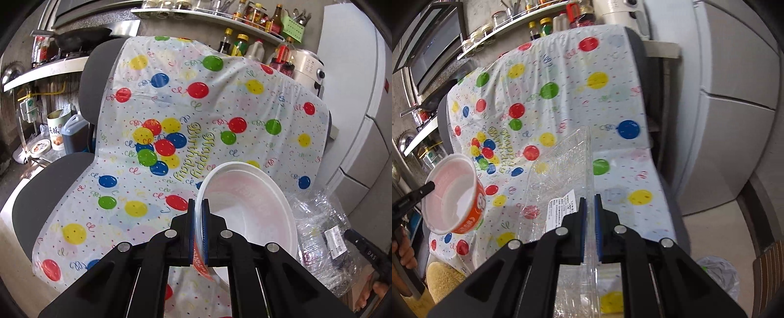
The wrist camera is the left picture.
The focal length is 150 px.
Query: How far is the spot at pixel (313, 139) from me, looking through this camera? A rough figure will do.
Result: around 14in
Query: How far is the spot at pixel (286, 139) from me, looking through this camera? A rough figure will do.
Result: around 14in
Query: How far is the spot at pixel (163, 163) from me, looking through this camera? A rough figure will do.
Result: around 15in
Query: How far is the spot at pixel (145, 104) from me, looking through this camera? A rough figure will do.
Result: around 13in
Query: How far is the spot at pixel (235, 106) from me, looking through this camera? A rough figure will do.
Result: around 13in
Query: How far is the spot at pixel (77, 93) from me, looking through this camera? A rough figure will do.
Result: around 29in
